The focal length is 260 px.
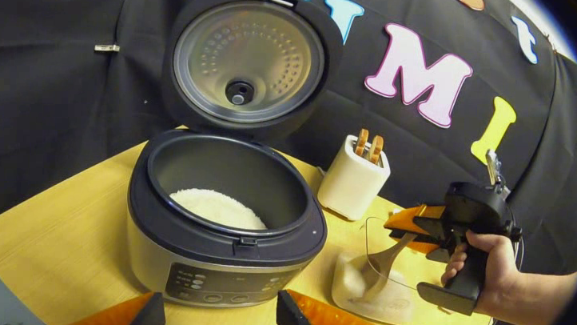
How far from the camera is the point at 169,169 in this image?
30.5cm

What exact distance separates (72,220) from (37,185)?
60.1 centimetres

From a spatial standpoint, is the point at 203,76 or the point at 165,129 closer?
the point at 203,76

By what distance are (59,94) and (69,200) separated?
55.1 centimetres

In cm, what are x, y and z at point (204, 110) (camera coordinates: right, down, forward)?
(-11.8, -8.7, 34.9)

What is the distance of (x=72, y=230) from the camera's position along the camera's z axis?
10.00 inches

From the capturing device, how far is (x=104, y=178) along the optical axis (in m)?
0.38

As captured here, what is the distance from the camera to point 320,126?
2.776 feet

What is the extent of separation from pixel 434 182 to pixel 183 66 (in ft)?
3.06

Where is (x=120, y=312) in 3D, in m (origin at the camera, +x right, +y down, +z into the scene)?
(-0.079, 0.086, 0.086)

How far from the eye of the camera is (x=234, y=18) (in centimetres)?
26.5

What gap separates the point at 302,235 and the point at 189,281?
0.12m

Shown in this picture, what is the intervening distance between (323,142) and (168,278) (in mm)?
735

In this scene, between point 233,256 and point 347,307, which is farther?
point 347,307

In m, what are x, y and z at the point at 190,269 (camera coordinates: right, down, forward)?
(-0.079, 0.103, 0.186)

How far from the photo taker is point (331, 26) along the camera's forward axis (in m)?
0.28

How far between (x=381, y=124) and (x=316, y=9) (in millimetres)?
631

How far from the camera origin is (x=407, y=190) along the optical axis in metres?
0.89

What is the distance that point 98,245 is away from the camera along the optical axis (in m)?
0.26

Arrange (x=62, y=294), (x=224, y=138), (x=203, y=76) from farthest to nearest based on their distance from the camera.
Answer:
(x=224, y=138), (x=203, y=76), (x=62, y=294)

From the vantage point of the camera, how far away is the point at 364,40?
729 millimetres

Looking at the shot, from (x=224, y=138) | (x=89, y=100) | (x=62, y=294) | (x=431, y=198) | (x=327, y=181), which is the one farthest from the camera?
(x=431, y=198)

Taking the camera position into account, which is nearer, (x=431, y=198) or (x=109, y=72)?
(x=109, y=72)
